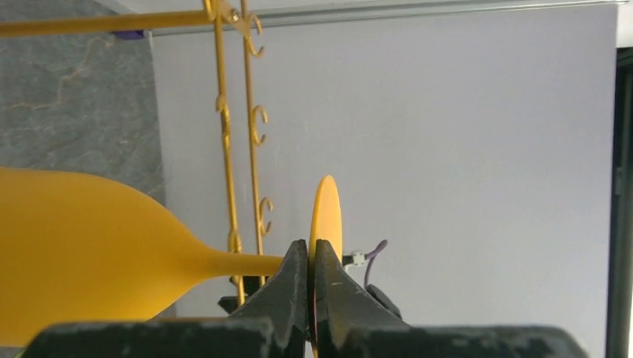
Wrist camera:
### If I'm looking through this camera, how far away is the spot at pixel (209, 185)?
86.6 cm, roughly.

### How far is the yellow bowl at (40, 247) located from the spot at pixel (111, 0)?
Just about 67.9 cm.

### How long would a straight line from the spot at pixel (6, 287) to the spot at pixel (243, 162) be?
Best guess: 71.8 cm.

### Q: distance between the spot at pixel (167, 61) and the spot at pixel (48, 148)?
39.3 cm or so.

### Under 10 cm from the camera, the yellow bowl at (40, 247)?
no

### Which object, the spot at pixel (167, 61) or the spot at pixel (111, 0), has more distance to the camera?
The spot at pixel (167, 61) is further.

